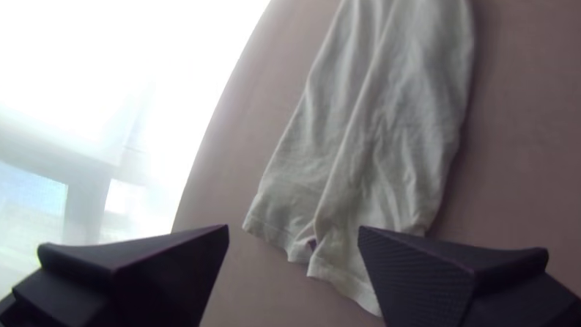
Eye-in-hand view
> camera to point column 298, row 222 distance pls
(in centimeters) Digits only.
28.7
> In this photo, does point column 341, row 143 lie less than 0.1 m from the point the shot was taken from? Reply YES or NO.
NO
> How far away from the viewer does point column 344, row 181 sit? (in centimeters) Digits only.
26.3
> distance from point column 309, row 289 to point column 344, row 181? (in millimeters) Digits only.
124
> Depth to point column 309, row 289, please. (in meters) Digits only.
0.252
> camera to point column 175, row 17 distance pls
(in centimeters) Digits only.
49.5
